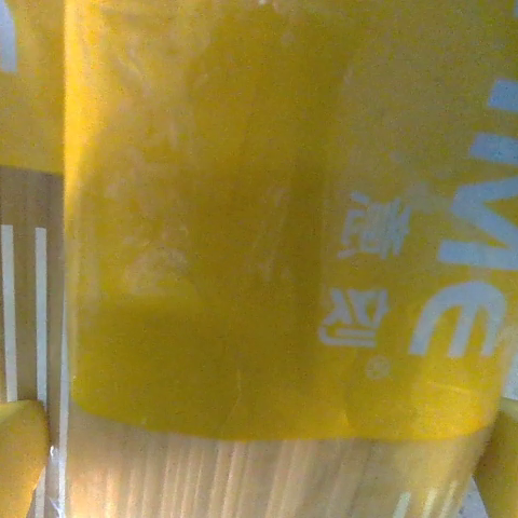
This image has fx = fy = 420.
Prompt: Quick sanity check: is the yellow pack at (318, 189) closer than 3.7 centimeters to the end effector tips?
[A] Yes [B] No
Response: [B]

